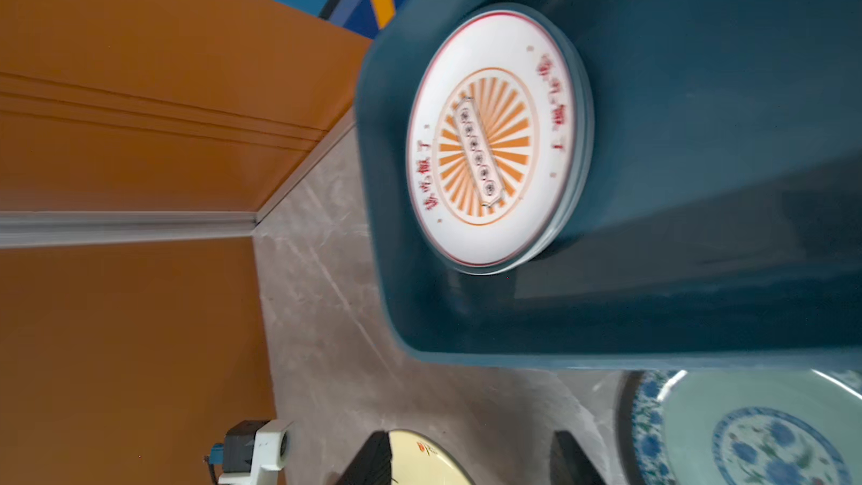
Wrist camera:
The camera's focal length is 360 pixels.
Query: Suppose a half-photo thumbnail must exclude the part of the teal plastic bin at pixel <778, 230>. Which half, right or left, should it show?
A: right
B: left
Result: B
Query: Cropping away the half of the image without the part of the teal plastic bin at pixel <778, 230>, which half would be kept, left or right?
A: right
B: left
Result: A
